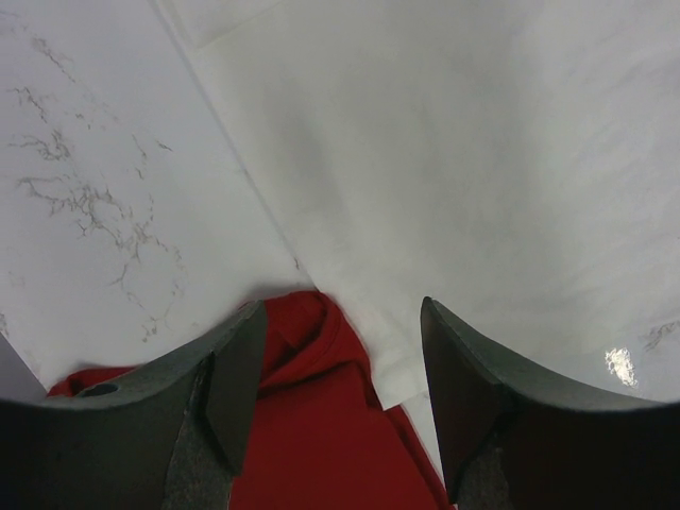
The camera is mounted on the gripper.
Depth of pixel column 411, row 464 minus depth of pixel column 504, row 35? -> The depth of pixel column 411, row 464 minus the depth of pixel column 504, row 35 comes out to 0.067 meters.
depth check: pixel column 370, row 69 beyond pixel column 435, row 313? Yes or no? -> yes
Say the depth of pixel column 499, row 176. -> The depth at pixel column 499, row 176 is 0.204 meters.
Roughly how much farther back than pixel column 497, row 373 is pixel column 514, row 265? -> The difference in camera distance, pixel column 514, row 265 minus pixel column 497, row 373, is 0.136 meters.
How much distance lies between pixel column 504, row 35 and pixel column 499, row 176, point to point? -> As the crow flies, pixel column 504, row 35 to pixel column 499, row 176 is 0.063 meters.
